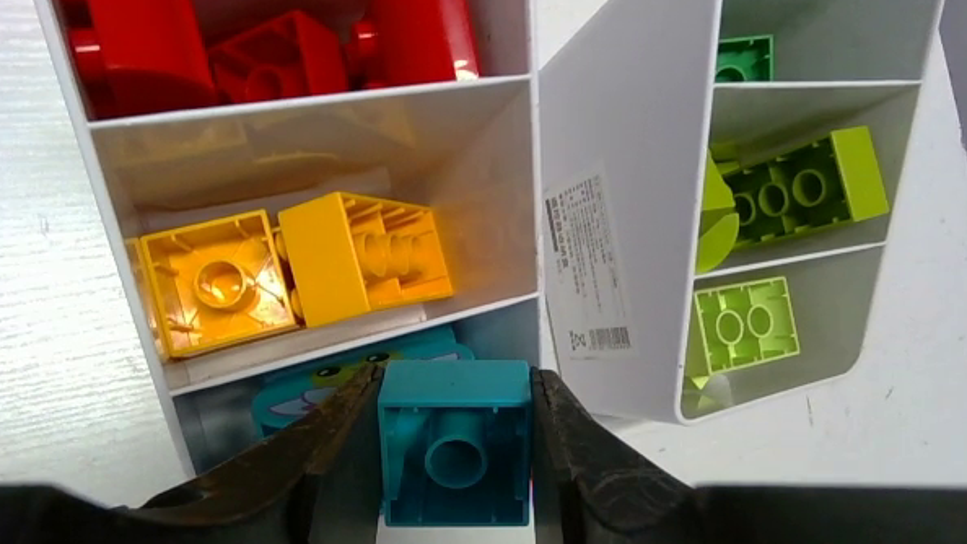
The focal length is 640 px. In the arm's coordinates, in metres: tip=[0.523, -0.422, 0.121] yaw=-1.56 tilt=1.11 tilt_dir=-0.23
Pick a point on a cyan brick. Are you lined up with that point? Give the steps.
Cyan brick: pixel (456, 443)
Where the gripper would land if lowered straight down: (459, 382)
Error right in the image ≈ -0.004 m
Error up in the image ≈ -0.013 m
Image right, in the arm's axes = (cos(yaw), sin(yaw)) = (cos(-1.56), sin(-1.56)) = (0.011, -1.000)
Image up, in the arm's axes = (-sin(yaw), cos(yaw)) = (1.000, 0.011)
Move = error right · image right + error up · image up = -0.004 · (0.011, -1.000) + (-0.013) · (1.000, 0.011) = (-0.013, 0.004) m
Goal = tip + move = (0.523, -0.422) + (-0.013, 0.004) = (0.510, -0.418) m
Length of the move = √((-0.013)² + 0.004²) = 0.014 m
Lined up (within 0.02 m)? 0.014 < 0.02, so yes
